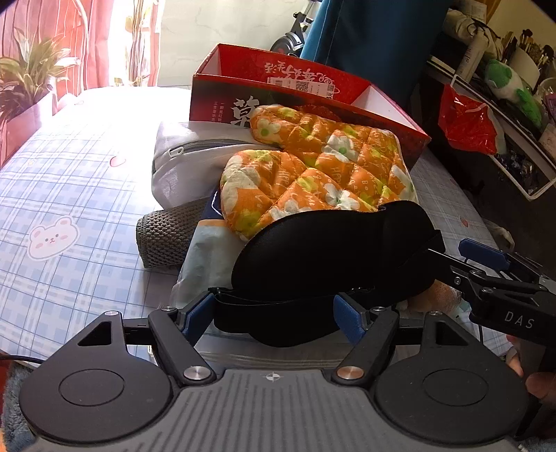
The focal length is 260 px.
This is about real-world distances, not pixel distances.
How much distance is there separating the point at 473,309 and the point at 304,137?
0.641ft

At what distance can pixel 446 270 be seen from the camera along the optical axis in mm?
152

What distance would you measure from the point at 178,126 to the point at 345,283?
0.226 m

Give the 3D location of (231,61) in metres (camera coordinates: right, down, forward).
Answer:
(-0.076, -0.311, 0.388)

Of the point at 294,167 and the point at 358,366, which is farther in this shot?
the point at 294,167

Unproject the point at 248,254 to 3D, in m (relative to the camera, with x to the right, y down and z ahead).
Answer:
(-0.016, 0.012, 0.159)

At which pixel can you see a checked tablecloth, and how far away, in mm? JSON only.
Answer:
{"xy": [70, 174], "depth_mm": 263}

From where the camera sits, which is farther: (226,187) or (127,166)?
(127,166)

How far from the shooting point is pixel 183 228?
0.692 ft

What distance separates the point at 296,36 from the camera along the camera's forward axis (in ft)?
4.511

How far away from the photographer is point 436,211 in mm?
419

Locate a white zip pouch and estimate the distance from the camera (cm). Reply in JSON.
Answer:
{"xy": [188, 163], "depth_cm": 21.4}

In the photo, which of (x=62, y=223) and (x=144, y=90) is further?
(x=144, y=90)

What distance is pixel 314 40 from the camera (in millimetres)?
485

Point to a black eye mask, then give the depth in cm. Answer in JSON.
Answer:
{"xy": [330, 250], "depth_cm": 16.6}

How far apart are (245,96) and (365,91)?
0.321 meters

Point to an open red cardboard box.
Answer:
[278, 80]

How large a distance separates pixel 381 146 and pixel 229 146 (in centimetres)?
15.8

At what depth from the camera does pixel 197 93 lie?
0.775ft

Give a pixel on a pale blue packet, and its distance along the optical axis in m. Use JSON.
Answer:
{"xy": [209, 257], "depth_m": 0.182}

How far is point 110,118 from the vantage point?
0.364 meters

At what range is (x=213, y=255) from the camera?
0.183 metres

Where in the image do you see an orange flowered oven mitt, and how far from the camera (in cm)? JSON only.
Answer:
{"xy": [323, 174], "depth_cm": 21.4}
